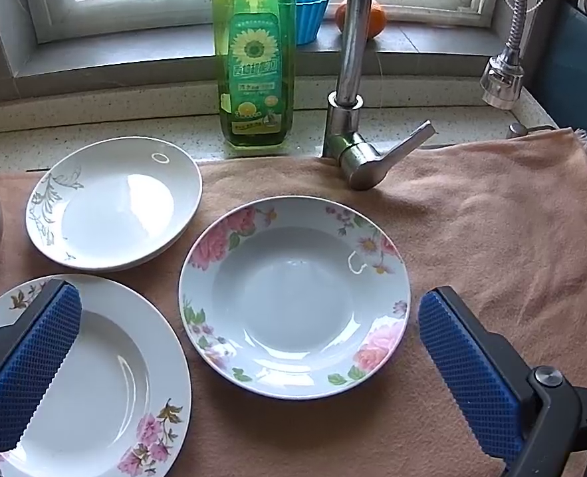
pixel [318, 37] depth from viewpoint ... 53.4 centimeters
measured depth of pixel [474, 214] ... 40.6 centimeters
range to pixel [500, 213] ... 40.8 centimeters
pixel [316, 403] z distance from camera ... 28.9 centimeters
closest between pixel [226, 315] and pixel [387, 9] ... pixel [226, 315]
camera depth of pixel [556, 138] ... 45.7 centimeters
